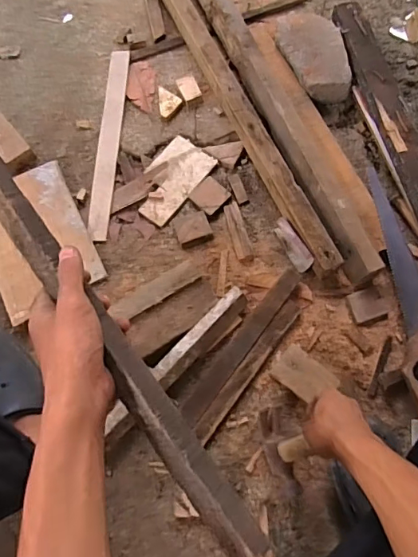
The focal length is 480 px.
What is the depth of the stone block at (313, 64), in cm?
101.9
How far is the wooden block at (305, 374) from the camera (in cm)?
76.5
